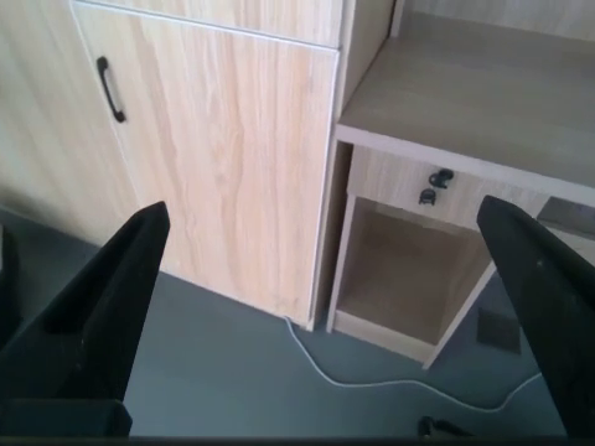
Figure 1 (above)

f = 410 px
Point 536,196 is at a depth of 55.7 centimetres.
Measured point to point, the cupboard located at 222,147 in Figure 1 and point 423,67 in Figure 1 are 36.1 centimetres apart.
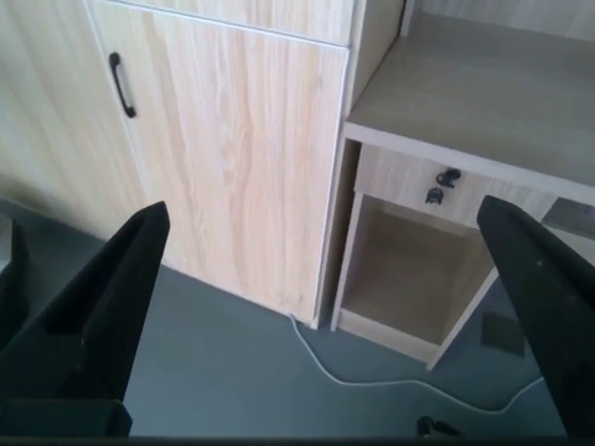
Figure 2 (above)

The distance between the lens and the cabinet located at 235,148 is 68.6 centimetres.
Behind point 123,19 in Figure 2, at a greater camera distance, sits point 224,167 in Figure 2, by 13.3 centimetres.
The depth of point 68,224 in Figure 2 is 112.7 centimetres.
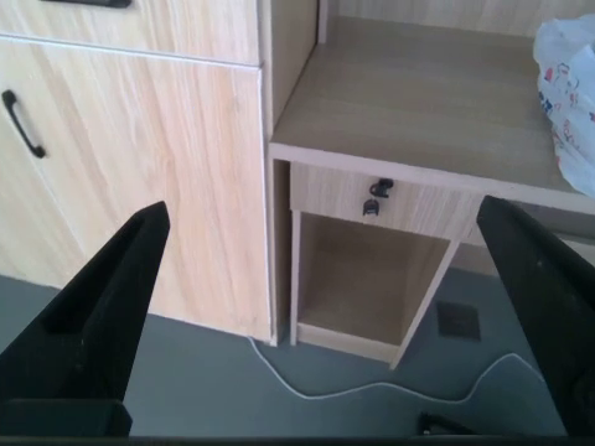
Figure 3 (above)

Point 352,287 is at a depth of 100.3 centimetres.
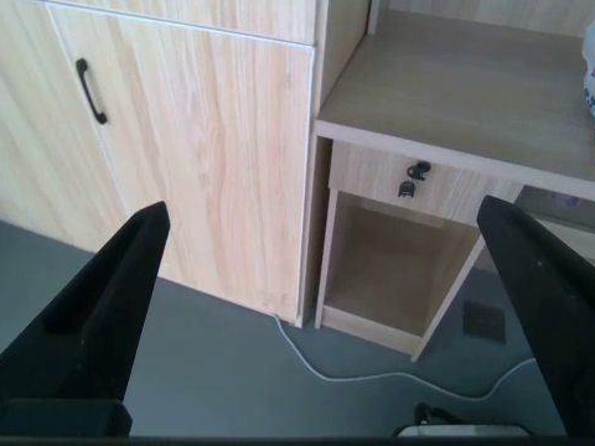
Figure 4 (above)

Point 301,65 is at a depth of 53.1 centimetres.
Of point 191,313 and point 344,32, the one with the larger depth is point 191,313.
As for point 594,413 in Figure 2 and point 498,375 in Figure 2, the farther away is point 498,375 in Figure 2.
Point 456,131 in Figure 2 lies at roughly 57.6 centimetres from the camera.
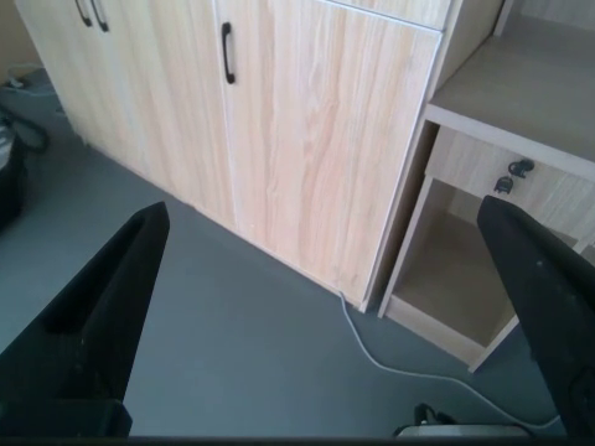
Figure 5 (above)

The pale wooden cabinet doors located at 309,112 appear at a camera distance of 75.1 centimetres.
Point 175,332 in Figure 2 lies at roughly 101.3 centimetres from the camera.
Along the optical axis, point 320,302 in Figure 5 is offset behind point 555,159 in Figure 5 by 51.8 centimetres.
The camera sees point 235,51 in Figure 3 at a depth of 46.3 centimetres.
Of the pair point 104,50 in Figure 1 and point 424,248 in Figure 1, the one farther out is point 424,248 in Figure 1.
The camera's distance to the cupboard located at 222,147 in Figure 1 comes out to 67.7 centimetres.
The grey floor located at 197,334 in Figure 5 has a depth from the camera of 101.6 centimetres.
